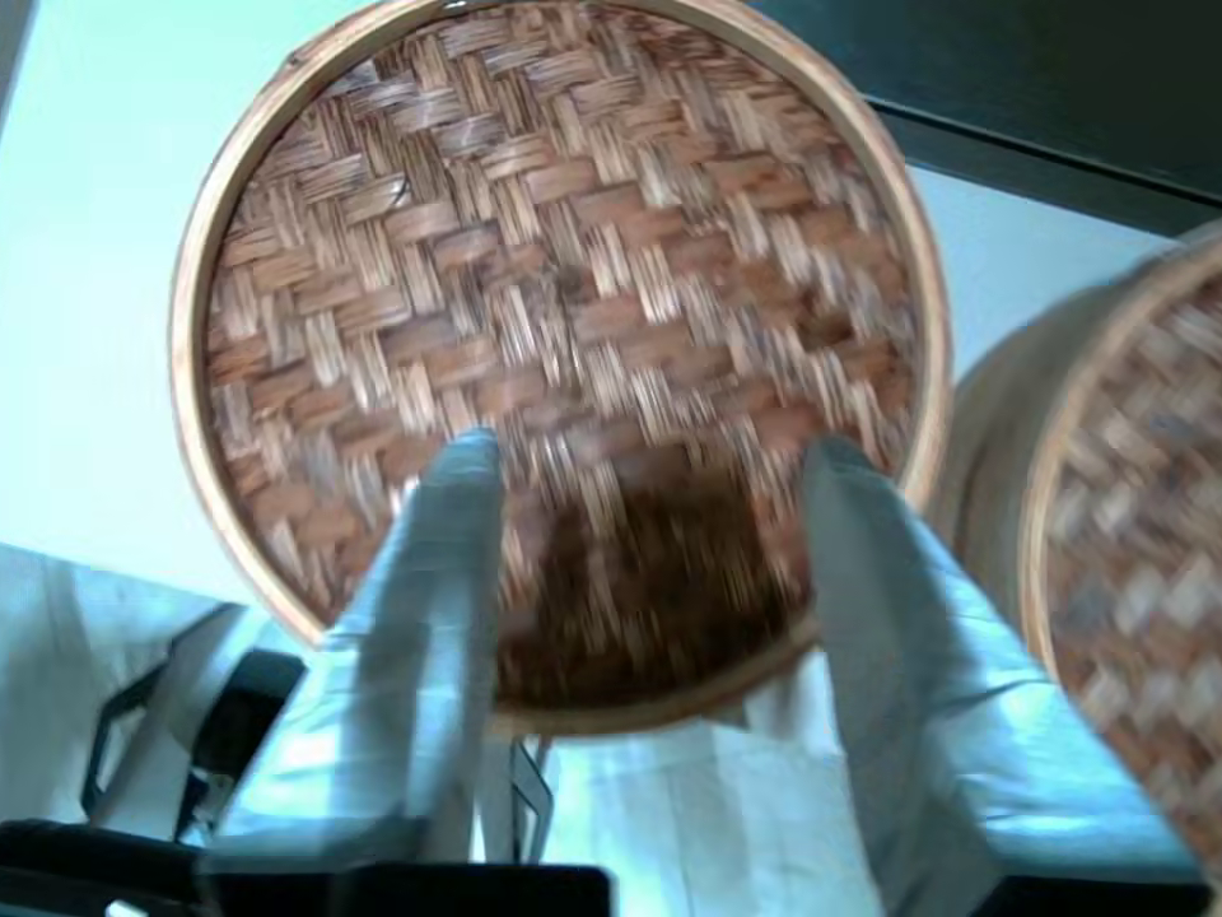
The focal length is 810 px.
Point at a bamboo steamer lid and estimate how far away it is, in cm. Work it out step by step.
Location: (554, 292)
Endpoints: (173, 368), (945, 368)
Apparent size = 945 - 173 = 772 px
Actual size ~ 27.3 cm
Distance = focal length * actual size / apparent size = 810 * 27.3 / 772 = 28.6 cm
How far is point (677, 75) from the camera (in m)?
0.295
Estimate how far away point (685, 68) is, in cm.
29.5
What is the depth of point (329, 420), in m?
0.299
